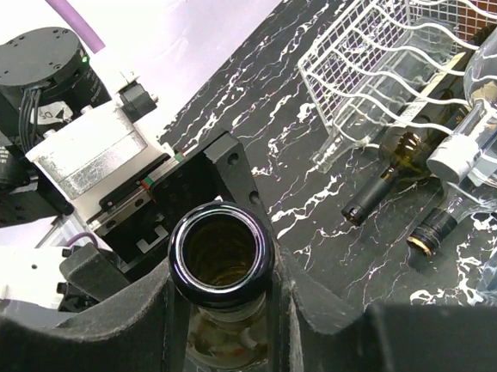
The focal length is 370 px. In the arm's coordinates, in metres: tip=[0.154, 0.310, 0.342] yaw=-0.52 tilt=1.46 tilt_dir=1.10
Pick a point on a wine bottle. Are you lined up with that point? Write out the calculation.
Wine bottle: pixel (222, 255)
Where the gripper would land if it went straight down: (232, 254)
Gap right in the image ≈ 0.001 m
Gap up in the image ≈ -0.004 m
Image right, in the arm's axes = (cos(yaw), sin(yaw)) = (cos(-0.52), sin(-0.52)) = (0.868, -0.497)
Image up, in the arm's axes = (-sin(yaw), cos(yaw)) = (0.497, 0.868)
Move = gap right × image right + gap up × image up = 0.001 × (0.868, -0.497) + (-0.004) × (0.497, 0.868) = (-0.001, -0.004) m
Goal = tip + move = (0.154, 0.310) + (-0.001, -0.004) = (0.153, 0.306) m
Length of the move = √((-0.001)² + (-0.004)²) = 0.004 m
Lined up (within 0.02 m)? 0.004 < 0.02, so yes
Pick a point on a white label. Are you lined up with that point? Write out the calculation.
White label: pixel (54, 113)
Where the gripper would land if it went straight down: (232, 254)
Gap right in the image ≈ -0.102 m
Gap up in the image ≈ 0.100 m
Image right, in the arm's axes = (cos(yaw), sin(yaw)) = (cos(-0.52), sin(-0.52)) = (0.868, -0.497)
Image up, in the arm's axes = (-sin(yaw), cos(yaw)) = (0.497, 0.868)
Move = gap right × image right + gap up × image up = -0.102 × (0.868, -0.497) + 0.100 × (0.497, 0.868) = (-0.039, 0.137) m
Goal = tip + move = (0.154, 0.310) + (-0.039, 0.137) = (0.115, 0.447) m
Length of the move = √((-0.039)² + 0.137²) = 0.142 m
Lined up (within 0.02 m)? 0.142 ≥ 0.02, so no
